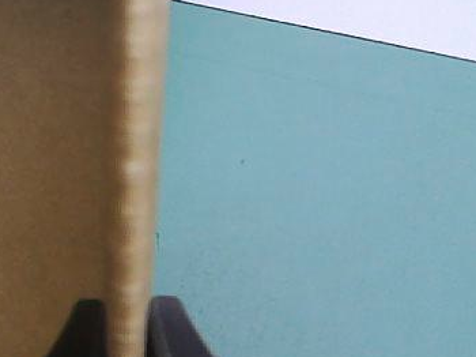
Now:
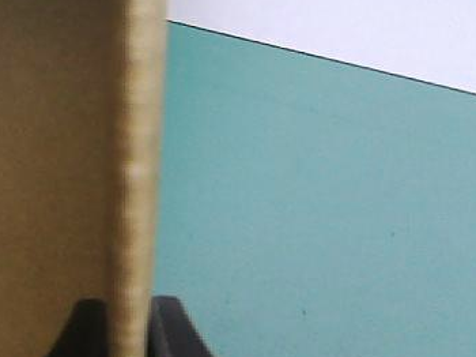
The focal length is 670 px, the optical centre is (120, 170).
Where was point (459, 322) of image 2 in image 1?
[300, 240]
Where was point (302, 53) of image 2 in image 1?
[174, 1]
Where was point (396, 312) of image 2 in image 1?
[244, 234]
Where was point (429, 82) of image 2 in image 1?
[289, 23]
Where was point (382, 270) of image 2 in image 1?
[234, 197]
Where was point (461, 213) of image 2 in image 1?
[310, 142]
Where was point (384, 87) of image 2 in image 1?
[247, 30]
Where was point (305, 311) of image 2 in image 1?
[161, 237]
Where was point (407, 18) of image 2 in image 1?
out of view
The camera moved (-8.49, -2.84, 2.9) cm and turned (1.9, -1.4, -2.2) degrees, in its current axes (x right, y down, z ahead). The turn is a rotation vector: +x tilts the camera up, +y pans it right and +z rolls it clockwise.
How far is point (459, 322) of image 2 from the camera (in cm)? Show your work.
In image 1: (300, 240)
Lens distortion: small
Without the rotation = (300, 240) rotated by (-1.9, 1.4, 2.2) degrees = (315, 270)
Shift in x = 315 - 459 = -144 px
Pixels from centre = 315 - 120 = 195 px
Depth = (focal length * move right - pixels from centre * move ahead) / shift = (670 * (-8.49) - 195 * 2.9) / (-144) = (-5688.3 - 565.5) / (-144) = -6253.8 / (-144) = 43.4 cm
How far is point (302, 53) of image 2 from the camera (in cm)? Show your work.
In image 1: (174, 1)
Lens distortion: small
Without the rotation = (174, 1) rotated by (-1.9, 1.4, 2.2) degrees = (196, 27)
Shift in x = 196 - 302 = -106 px
Pixels from centre = 196 - 120 = 76 px
Depth = (focal length * move right - pixels from centre * move ahead) / shift = (670 * (-8.49) - 76 * 2.9) / (-106) = (-5688.3 - 220.4) / (-106) = -5908.7 / (-106) = 55.7 cm
